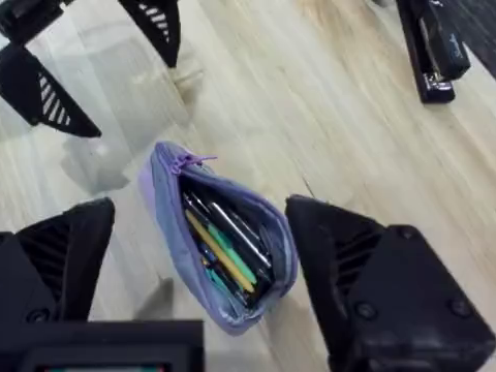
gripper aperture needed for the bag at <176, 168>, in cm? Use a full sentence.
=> Measured across, the bag at <176, 168> comes to 10.1 cm.
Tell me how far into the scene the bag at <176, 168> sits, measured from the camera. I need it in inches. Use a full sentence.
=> The camera sees the bag at <176, 168> at a depth of 14.9 in.
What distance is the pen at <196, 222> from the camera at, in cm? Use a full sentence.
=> From the lens, the pen at <196, 222> is about 41.7 cm away.
